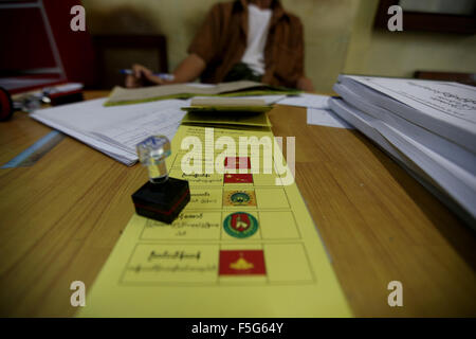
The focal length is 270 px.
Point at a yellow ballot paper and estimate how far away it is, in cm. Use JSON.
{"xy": [222, 242], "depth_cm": 16.3}
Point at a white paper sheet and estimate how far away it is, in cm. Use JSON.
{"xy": [113, 124], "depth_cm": 32.2}
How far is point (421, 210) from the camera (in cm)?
19.5
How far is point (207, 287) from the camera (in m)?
0.140
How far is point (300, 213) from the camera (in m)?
0.183
